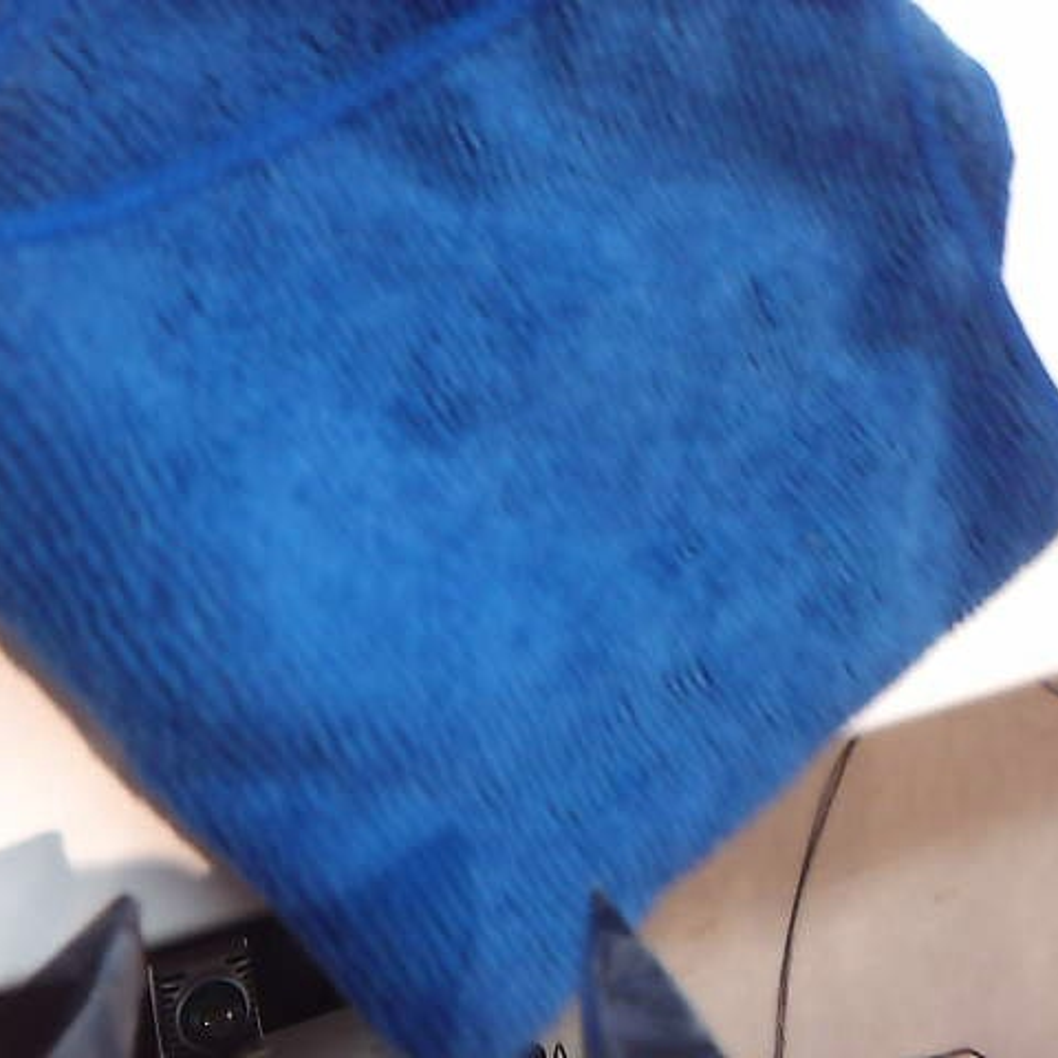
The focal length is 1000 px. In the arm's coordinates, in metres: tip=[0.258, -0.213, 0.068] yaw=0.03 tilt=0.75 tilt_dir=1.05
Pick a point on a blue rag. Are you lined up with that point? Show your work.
Blue rag: pixel (468, 417)
Where the gripper would land if it went straight down: (295, 883)
Gap right in the picture ≈ 0.023 m
Gap up in the picture ≈ 0.057 m
Picture right, in the arm's axes = (cos(yaw), sin(yaw)) = (cos(0.03), sin(0.03)) = (1.000, 0.030)
Picture up, in the arm's axes = (-sin(yaw), cos(yaw)) = (-0.030, 1.000)
Move = gap right · picture right + gap up · picture up = 0.023 · (1.000, 0.030) + 0.057 · (-0.030, 1.000) = (0.021, 0.058) m
Target = tip + move = (0.258, -0.213) + (0.021, 0.058) = (0.279, -0.155) m
Length of the move = √(0.021² + 0.058²) = 0.062 m
Lined up (within 0.02 m)? 0.062 ≥ 0.02, so no
